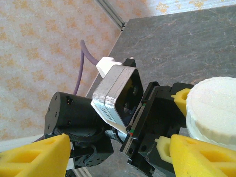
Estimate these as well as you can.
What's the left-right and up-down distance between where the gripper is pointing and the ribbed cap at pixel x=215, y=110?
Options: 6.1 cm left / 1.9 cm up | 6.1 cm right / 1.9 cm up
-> 6.1 cm right / 1.9 cm up
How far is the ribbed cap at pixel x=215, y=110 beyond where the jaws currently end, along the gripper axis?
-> 0.7 cm
